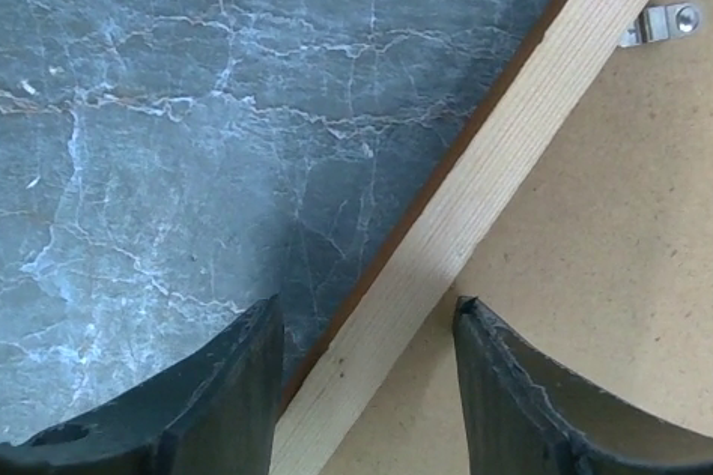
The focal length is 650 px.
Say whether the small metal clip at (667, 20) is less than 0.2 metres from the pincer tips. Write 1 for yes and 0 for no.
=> 1
